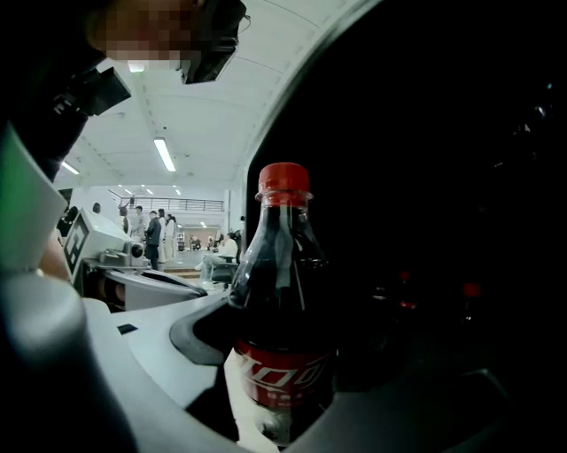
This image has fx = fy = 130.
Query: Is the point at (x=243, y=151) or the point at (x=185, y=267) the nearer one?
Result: point at (x=243, y=151)
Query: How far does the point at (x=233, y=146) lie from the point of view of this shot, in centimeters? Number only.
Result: 242
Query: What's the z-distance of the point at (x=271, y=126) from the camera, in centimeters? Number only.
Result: 11
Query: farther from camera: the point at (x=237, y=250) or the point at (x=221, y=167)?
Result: point at (x=221, y=167)
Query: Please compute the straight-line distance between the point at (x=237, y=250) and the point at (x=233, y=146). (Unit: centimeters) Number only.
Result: 215
